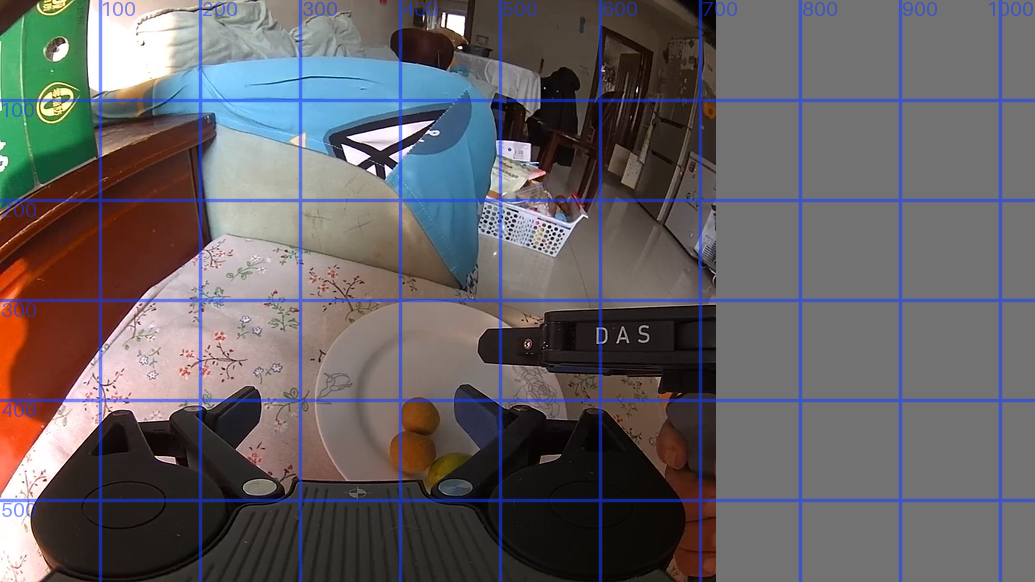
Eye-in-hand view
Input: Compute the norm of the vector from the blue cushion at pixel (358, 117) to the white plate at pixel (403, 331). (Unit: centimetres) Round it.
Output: 20
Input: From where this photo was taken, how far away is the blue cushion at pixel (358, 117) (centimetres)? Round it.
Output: 27
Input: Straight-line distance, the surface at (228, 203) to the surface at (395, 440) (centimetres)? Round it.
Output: 32
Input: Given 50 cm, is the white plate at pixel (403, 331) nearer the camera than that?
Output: Yes.
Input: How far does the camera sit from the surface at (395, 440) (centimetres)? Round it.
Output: 20
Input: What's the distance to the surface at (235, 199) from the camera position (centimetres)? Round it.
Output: 36
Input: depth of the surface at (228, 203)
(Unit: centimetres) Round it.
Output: 37
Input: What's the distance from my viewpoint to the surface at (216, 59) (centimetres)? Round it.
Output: 45
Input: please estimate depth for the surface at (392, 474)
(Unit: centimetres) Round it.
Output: 20
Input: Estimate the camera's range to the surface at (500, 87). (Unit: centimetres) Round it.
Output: 169
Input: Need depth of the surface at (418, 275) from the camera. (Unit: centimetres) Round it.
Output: 35
